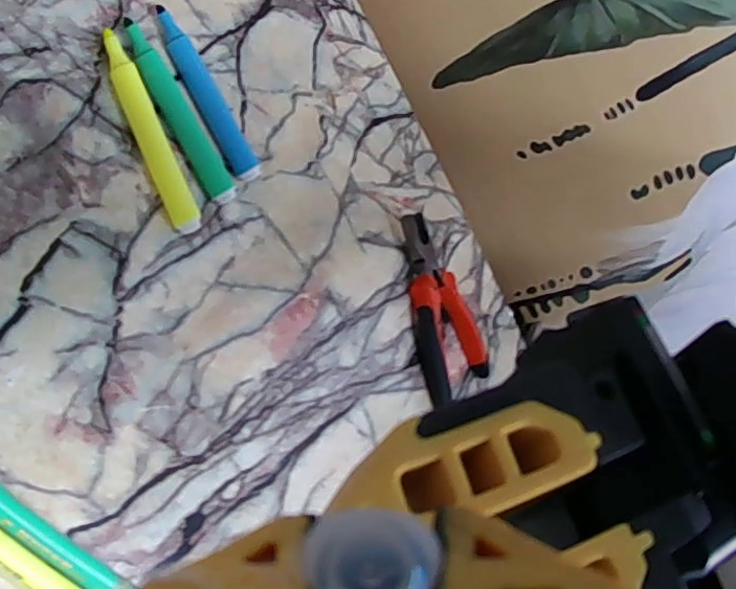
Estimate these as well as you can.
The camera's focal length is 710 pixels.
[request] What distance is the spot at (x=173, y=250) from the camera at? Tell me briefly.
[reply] Around 36.5 cm.
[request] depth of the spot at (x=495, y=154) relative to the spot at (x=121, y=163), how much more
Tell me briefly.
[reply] Just about 36.8 cm.
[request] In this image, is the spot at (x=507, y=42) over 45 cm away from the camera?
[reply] yes
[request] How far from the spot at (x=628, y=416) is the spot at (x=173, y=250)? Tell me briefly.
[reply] Around 27.5 cm, point to point.
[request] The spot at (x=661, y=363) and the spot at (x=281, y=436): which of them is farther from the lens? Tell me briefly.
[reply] The spot at (x=281, y=436) is further.
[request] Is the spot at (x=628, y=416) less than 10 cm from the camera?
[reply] no
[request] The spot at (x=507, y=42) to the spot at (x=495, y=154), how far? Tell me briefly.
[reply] About 11.9 cm, straight-line.
